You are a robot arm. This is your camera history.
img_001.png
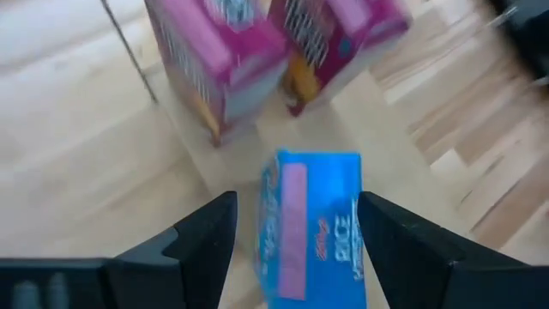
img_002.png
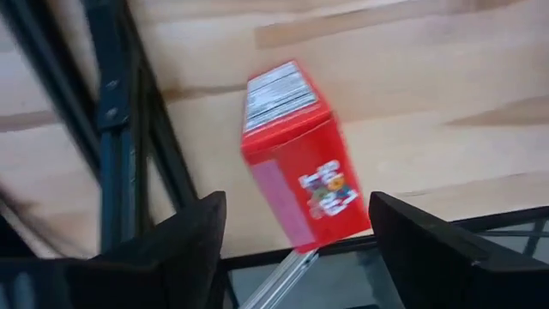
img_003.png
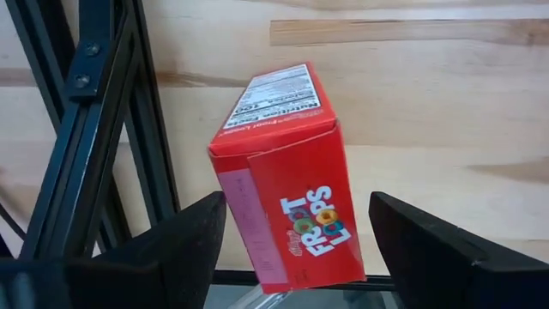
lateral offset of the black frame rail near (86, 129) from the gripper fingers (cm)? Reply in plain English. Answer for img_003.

That's 10.8 centimetres to the left.

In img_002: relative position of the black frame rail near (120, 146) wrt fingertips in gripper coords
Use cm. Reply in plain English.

It needs 10.7 centimetres to the left, 0.3 centimetres up and 6.6 centimetres forward.

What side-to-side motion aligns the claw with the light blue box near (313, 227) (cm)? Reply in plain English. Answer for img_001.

0.5 centimetres to the right.

